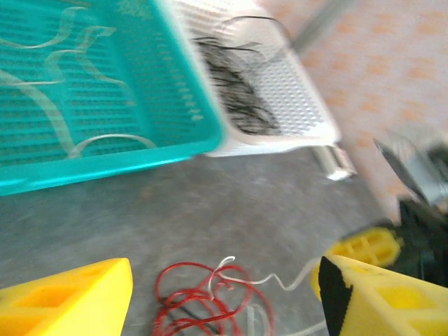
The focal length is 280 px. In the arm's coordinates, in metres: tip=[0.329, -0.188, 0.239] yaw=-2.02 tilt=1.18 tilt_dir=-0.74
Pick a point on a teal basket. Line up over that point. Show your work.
Teal basket: at (105, 98)
Going straight down, the gripper lands at: (86, 331)
Offset right in the image ≈ -0.054 m, ignoring height (the point only appears right of the landing spot because of the viewpoint)
Offset up in the image ≈ 0.271 m
Image right, in the arm's axes = (cos(yaw), sin(yaw)) = (cos(-2.02), sin(-2.02)) = (-0.434, -0.901)
Image up, in the arm's axes = (-sin(yaw), cos(yaw)) = (0.901, -0.434)
Move = offset right × image right + offset up × image up = -0.054 × (-0.434, -0.901) + 0.271 × (0.901, -0.434) = (0.268, -0.069) m
New position = tip + move = (0.329, -0.188) + (0.268, -0.069) = (0.597, -0.257) m
Length of the move = √(0.268² + (-0.069)²) = 0.277 m
Lined up to begin with (within 0.02 m)? 0.277 ≥ 0.02, so no
